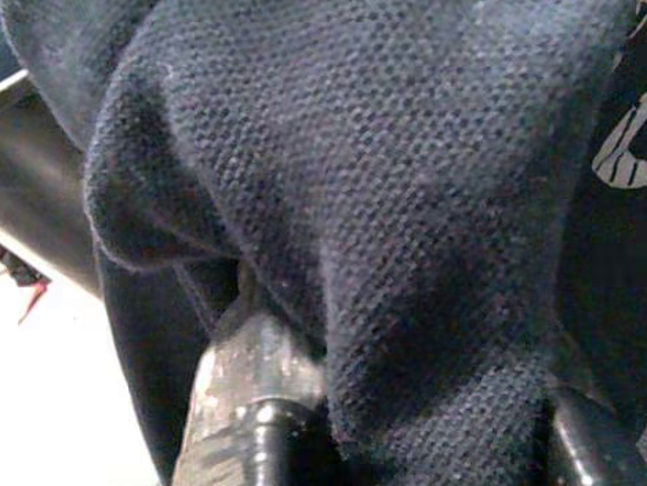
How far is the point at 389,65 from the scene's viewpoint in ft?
0.17

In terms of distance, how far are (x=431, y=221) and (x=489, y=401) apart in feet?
0.06

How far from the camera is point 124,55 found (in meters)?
0.06

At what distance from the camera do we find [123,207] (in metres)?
0.06

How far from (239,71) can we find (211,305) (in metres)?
0.03

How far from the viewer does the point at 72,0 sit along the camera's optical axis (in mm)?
67

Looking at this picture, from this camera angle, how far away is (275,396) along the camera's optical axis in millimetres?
56

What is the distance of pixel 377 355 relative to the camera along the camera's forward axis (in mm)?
54

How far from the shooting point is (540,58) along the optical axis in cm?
5.2

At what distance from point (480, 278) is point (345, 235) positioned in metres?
0.01

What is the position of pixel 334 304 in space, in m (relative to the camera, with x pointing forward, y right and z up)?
(0.054, 0.001, -0.006)

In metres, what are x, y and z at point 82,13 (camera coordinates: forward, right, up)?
(0.067, -0.029, 0.027)

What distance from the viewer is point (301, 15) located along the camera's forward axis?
0.186 feet

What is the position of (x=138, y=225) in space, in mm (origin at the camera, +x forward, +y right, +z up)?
(64, -21, 2)

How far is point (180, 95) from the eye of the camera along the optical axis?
57 millimetres
